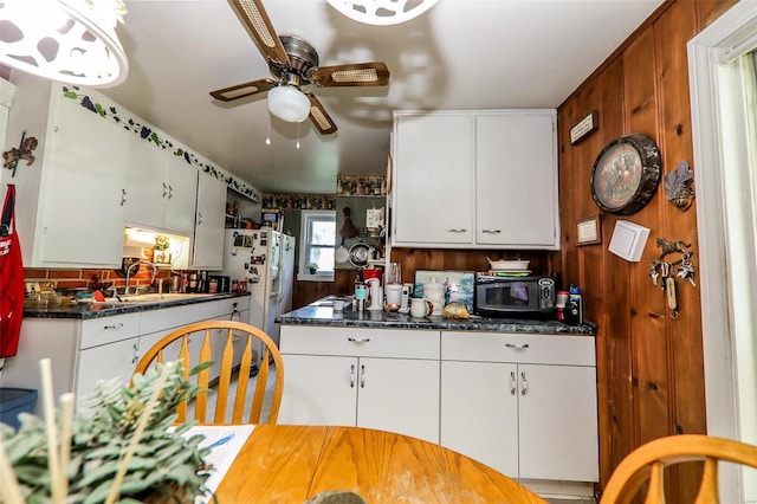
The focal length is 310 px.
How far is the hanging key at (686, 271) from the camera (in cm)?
119.8
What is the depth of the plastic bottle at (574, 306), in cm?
186.1
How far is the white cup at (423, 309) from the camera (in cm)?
200.0
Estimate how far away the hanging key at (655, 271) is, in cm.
135.4
